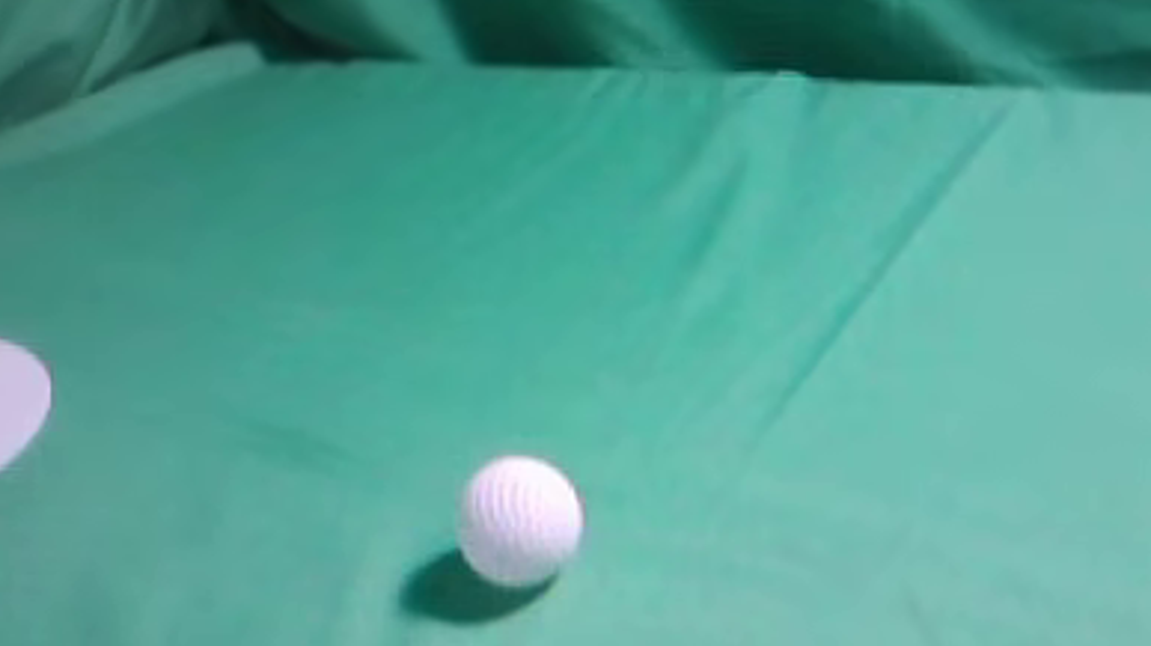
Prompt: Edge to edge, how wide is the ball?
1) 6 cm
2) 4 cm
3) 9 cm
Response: 2

